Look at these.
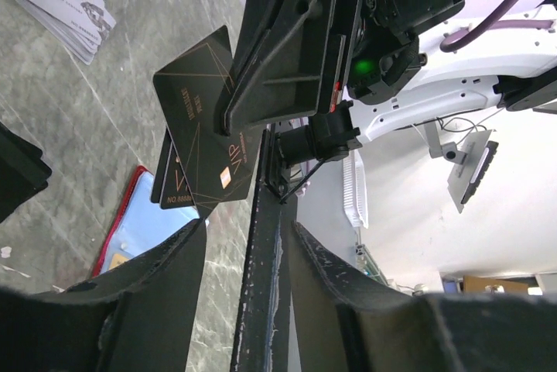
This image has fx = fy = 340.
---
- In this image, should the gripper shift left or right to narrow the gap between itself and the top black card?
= left
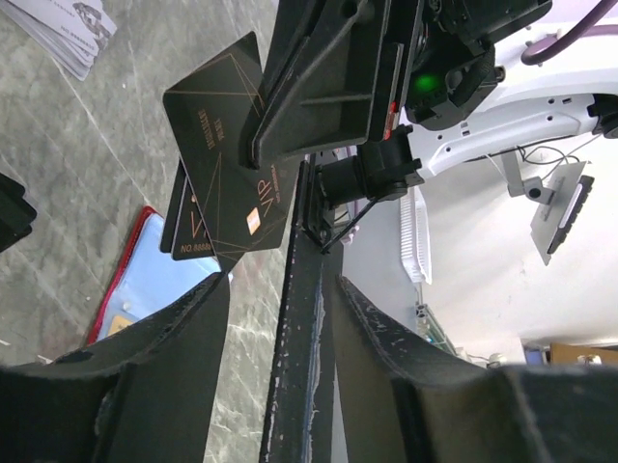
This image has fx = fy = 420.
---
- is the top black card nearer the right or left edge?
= left
